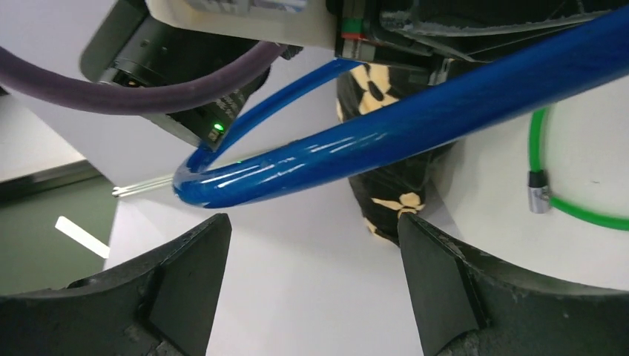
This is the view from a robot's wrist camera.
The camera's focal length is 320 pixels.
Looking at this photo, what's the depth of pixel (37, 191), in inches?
~52.5 inches
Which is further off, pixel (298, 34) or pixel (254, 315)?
Pixel (254, 315)
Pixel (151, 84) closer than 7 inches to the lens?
Yes
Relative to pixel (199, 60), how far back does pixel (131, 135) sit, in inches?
~29.3 inches
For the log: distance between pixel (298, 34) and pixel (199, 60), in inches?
~2.5 inches
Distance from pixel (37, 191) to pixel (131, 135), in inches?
~32.5 inches
